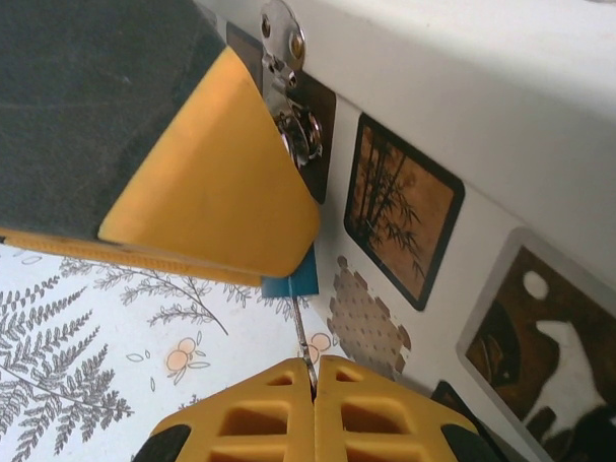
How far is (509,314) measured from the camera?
5.2 cm

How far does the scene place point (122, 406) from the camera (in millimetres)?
175

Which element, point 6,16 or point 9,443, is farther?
point 9,443

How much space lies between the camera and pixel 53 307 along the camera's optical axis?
217 mm

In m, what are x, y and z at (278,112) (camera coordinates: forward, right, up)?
(0.098, -0.007, 0.029)

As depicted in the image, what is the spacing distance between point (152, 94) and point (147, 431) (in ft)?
0.513

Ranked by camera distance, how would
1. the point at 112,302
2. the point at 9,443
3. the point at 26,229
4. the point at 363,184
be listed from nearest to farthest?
the point at 26,229 < the point at 363,184 < the point at 9,443 < the point at 112,302

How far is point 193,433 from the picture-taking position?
0.062 meters

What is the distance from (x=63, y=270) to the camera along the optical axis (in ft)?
0.766

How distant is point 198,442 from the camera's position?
0.060 meters

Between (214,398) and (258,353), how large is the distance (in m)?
0.110

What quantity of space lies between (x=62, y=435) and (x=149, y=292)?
72 millimetres

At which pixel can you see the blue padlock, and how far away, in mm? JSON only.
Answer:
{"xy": [289, 284], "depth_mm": 95}

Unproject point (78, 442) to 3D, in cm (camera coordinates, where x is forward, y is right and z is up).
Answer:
(16.8, -9.8, -9.0)

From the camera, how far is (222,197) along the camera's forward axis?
0.065 meters

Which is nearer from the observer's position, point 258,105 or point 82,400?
point 258,105

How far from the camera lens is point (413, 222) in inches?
2.59

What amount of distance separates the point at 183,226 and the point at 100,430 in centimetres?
15.6

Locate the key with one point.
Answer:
(299, 321)
